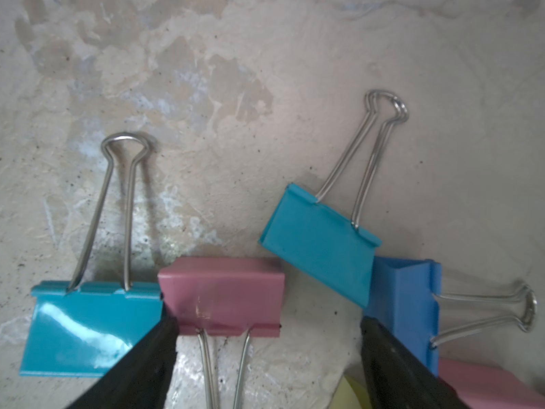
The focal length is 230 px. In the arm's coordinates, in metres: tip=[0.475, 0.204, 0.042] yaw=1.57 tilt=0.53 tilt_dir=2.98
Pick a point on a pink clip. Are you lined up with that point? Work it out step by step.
Pink clip: at (222, 293)
Spot straight below the gripper: (269, 325)
Gap right in the image: about -0.020 m
Gap up in the image: about 0.014 m
Image right, in the arm's axes = (cos(yaw), sin(yaw)) = (cos(1.57), sin(1.57)) = (0.001, 1.000)
Image up, in the arm's axes = (-sin(yaw), cos(yaw)) = (-1.000, 0.001)
Move = gap right * image right + gap up * image up = -0.020 * (0.001, 1.000) + 0.014 * (-1.000, 0.001) = (-0.014, -0.020) m
Target = tip + move = (0.475, 0.204) + (-0.014, -0.020) = (0.461, 0.184) m
Distance to move = sqrt((-0.014)^2 + (-0.020)^2) = 0.024 m
Lined up (within 0.02 m)? 0.024 >= 0.02, so no
